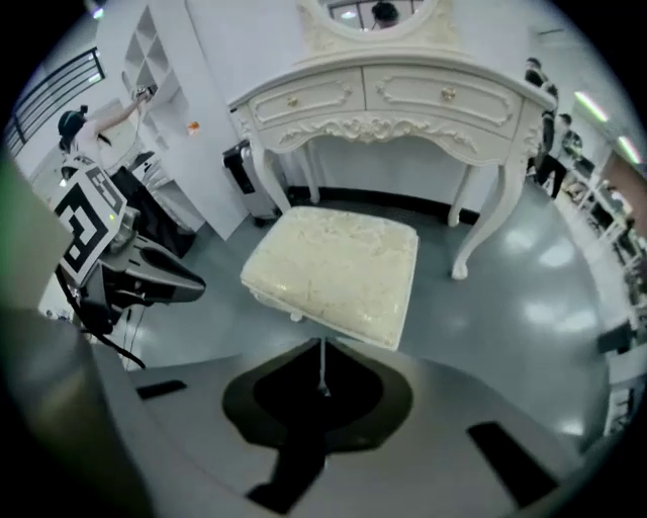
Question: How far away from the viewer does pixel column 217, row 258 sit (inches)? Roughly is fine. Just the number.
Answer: 40

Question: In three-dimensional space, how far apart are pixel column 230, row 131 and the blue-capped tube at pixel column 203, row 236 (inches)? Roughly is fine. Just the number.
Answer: not in frame

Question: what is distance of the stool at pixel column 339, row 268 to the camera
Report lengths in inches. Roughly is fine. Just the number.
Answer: 11

